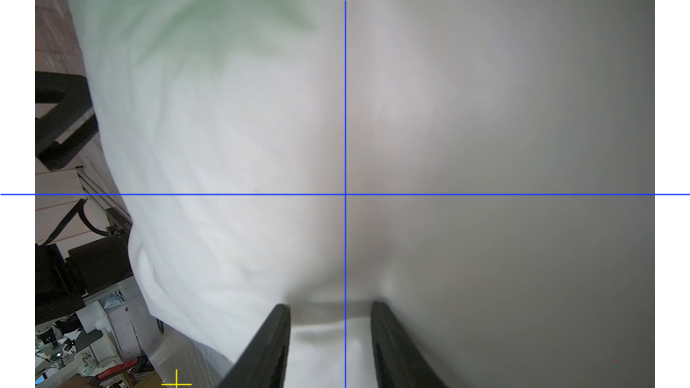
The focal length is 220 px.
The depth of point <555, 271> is 2.5 inches.
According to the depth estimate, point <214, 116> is 2.5 inches from the camera.
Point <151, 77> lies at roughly 2.7 inches from the camera.
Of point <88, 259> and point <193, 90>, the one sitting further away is point <88, 259>.
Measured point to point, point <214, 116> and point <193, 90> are 0.4 inches apart.
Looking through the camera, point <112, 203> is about 14.7 inches away.
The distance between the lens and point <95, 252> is 11.2 inches.
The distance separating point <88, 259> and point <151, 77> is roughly 13.8 inches.
